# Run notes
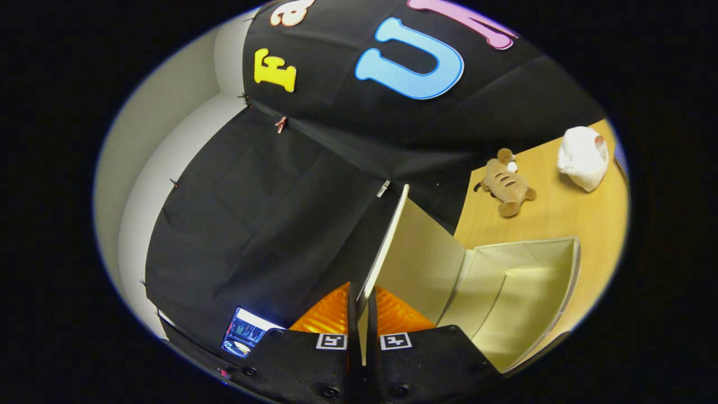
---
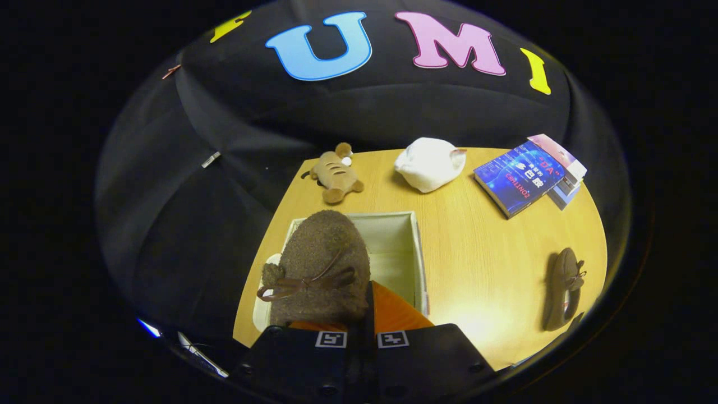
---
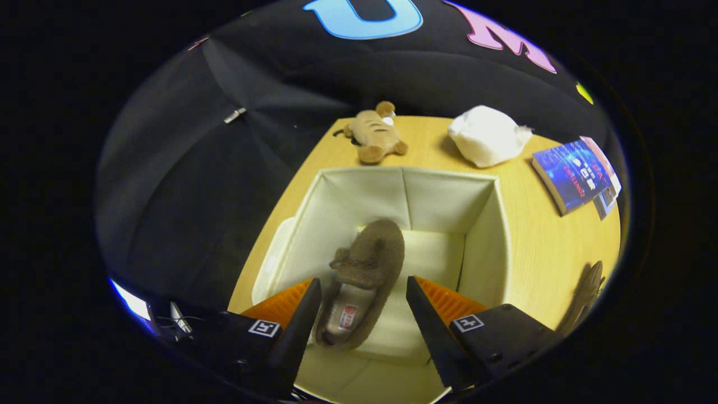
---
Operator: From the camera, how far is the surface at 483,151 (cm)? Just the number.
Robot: 28.5
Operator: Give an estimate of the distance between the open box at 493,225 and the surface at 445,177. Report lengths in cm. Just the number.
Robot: 7.3
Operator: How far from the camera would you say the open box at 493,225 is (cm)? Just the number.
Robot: 14.4
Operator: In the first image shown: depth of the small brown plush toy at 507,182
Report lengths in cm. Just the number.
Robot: 39.1
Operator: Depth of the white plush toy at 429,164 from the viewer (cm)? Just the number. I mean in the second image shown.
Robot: 39.0
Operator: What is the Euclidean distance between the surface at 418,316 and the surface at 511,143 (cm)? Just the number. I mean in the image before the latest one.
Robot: 82.6
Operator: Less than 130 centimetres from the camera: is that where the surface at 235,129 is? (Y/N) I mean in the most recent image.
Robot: Y.
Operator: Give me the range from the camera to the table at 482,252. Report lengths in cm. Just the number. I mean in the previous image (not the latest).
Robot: 32.2
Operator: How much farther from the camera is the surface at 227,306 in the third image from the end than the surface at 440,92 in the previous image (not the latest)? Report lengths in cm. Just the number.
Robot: 18.4
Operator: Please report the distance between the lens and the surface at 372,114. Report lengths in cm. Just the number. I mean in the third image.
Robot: 45.9
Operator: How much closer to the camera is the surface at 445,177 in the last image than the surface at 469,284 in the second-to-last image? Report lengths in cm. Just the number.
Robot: 12.6
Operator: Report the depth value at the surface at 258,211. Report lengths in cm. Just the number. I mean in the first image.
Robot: 81.0
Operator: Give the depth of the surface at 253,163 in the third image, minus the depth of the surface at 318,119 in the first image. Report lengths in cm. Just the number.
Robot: -16.4
